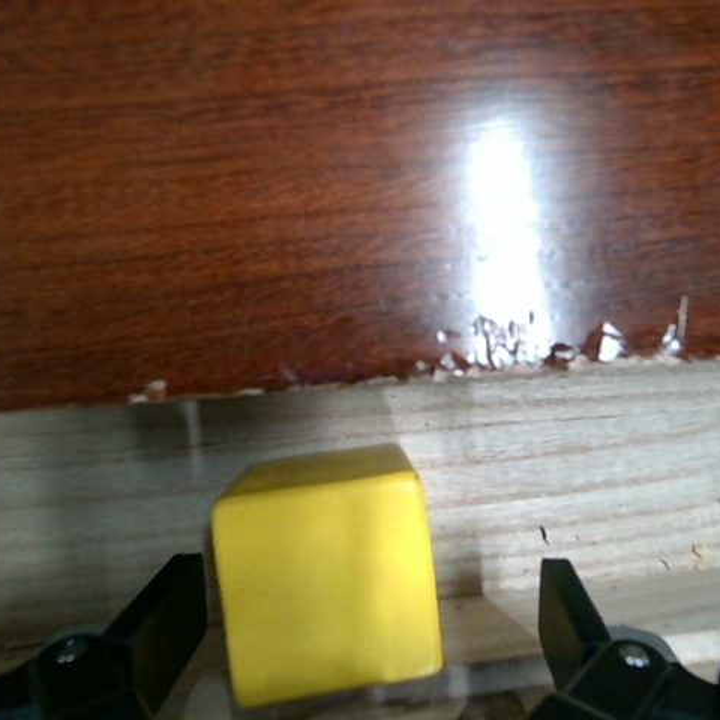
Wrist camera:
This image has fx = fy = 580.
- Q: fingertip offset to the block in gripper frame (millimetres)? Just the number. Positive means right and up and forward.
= -12, +21, -23
